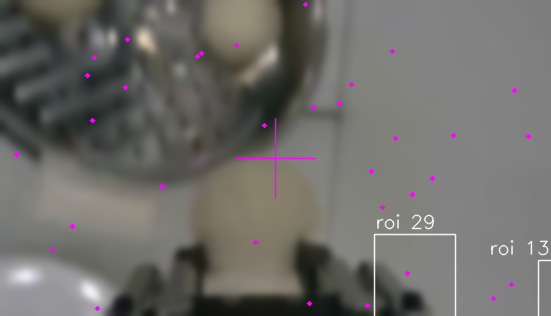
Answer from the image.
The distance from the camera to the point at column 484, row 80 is 49.5 cm.
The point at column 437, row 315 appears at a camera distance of 49.2 cm.
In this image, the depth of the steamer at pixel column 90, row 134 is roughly 33.8 cm.
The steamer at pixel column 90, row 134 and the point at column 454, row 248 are 38.9 cm apart.
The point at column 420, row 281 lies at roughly 51.5 cm from the camera.
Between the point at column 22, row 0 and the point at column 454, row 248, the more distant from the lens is the point at column 454, row 248.
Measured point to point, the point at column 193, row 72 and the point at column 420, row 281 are 34.5 cm apart.
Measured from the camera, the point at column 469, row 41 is 51.8 cm away.
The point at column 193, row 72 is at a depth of 38.8 cm.
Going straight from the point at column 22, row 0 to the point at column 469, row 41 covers 45.9 cm.
